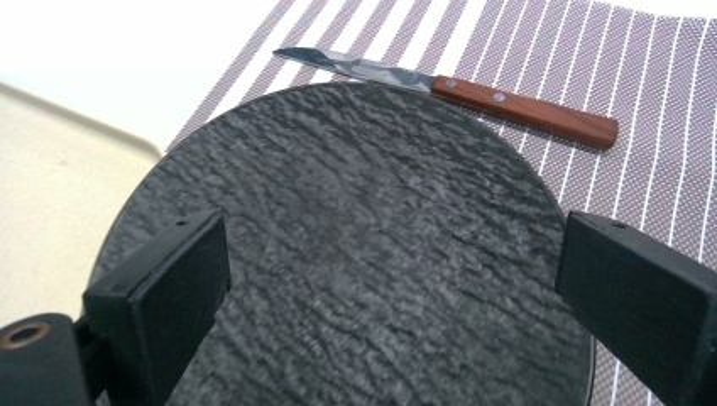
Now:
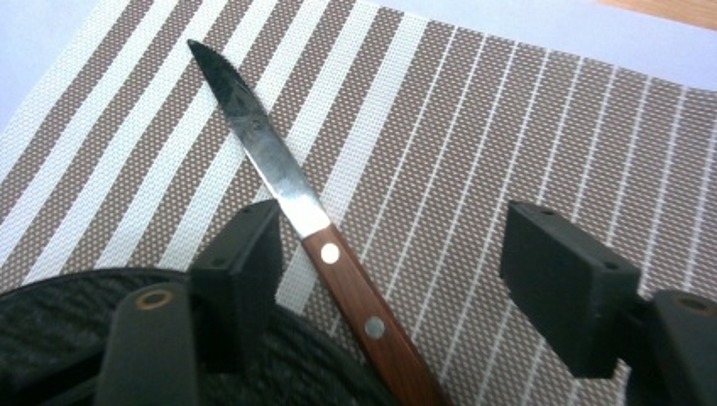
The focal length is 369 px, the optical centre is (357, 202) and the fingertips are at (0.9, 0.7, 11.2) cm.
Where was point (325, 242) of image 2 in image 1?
[446, 80]
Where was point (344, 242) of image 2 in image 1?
[456, 79]
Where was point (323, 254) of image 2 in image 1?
[447, 84]
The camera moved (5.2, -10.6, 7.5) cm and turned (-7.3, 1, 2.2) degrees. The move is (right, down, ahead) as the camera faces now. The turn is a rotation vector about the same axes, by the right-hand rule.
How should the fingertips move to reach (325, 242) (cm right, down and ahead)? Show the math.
In image 1: (446, 80)
Lens distortion: small
With the camera's turn undone = (446, 80) rotated by (7.3, -1, -2.2) degrees = (438, 22)
Shift in y = 22 - 242 = -220 px
Pixels from centre = 22 - 202 = -180 px
Depth = (focal length * move down - pixels from centre * move ahead) / shift = (369 * (-10.6) - (-180) * 7.5) / (-220) = (-3911.4 - (-1350)) / (-220) = -2561.4 / (-220) = 11.6 cm
Right of the camera = (x - centre x) * depth / focal length = (325 - 357) * 11.6 / 369 = -1.0 cm
Down from the camera = (y - centre y) * depth / focal length = (242 - 202) * 11.6 / 369 = 1.3 cm
Offset = (right, down, depth) - fingertips = (-1.0, 1.3, 11.6) - (0.9, 0.7, 11.2) = (-1.9, 0.6, 0.4) cm
Between the fingers? yes
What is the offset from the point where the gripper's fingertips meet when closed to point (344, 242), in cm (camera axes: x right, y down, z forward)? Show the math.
In image 1: (456, 79)
Lens distortion: small
With the camera's turn undone = (456, 79) rotated by (7.3, -1, -2.2) degrees = (448, 21)
Shift in y = 21 - 242 = -221 px
Pixels from centre = 21 - 202 = -181 px
Depth = (focal length * move down - pixels from centre * move ahead) / shift = (369 * (-10.6) - (-181) * 7.5) / (-221) = (-3911.4 - (-1357.5)) / (-221) = -2553.9 / (-221) = 11.6 cm
Right of the camera = (x - centre x) * depth / focal length = (344 - 357) * 11.6 / 369 = -0.4 cm
Down from the camera = (y - centre y) * depth / focal length = (242 - 202) * 11.6 / 369 = 1.3 cm
Offset = (right, down, depth) - fingertips = (-0.4, 1.3, 11.6) - (0.9, 0.7, 11.2) = (-1.3, 0.6, 0.4) cm
Between the fingers? yes
